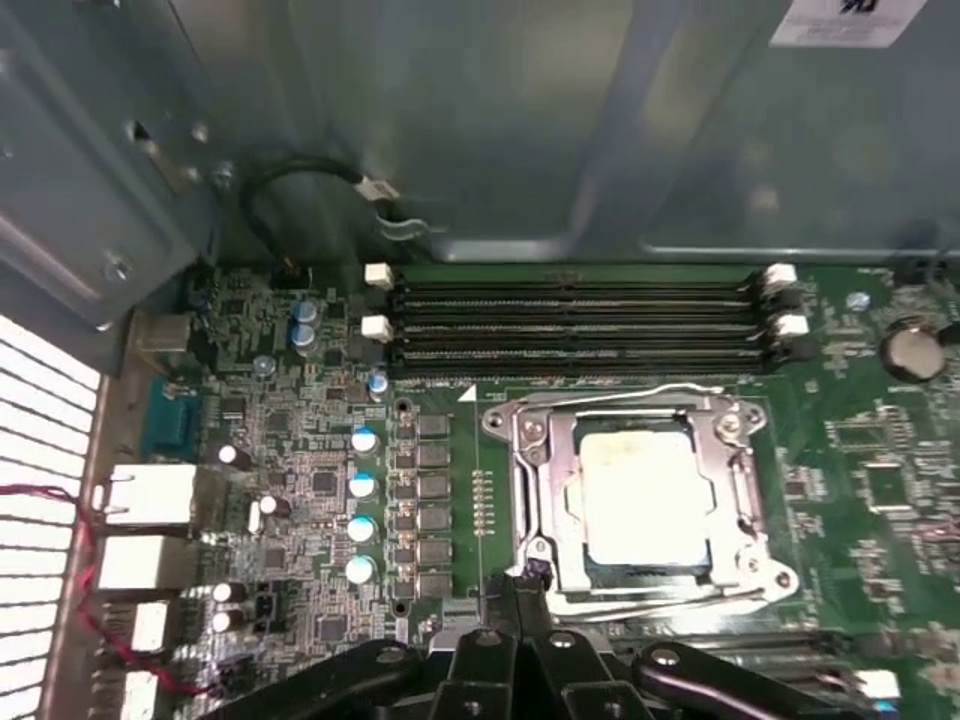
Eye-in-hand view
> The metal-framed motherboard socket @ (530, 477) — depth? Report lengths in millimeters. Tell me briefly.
It's 201 mm away.
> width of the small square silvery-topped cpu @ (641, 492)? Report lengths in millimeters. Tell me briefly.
Best guess: 49 mm.
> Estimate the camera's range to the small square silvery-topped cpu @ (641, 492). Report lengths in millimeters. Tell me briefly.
About 198 mm.
